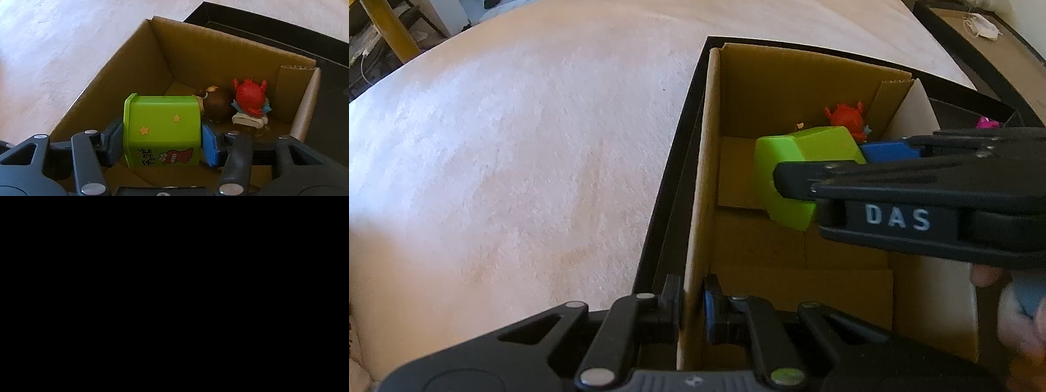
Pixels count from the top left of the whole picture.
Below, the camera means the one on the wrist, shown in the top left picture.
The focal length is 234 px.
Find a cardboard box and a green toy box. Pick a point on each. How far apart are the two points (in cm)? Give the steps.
Cardboard box: at (100, 85), depth ≈ 17.0 cm
Green toy box: at (161, 129), depth ≈ 11.6 cm
Gap in the image plane ≈ 5.0 cm
Depth gap = 17.0 - 11.6 = 5.4 cm
Total distance = sqrt(gap in the image plane^2 + depth gap^2) = sqrt(5.0^2 + 5.4^2) = 7.4 cm
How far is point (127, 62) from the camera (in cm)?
18.7
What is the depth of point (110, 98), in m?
0.182
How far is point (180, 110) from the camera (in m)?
0.120
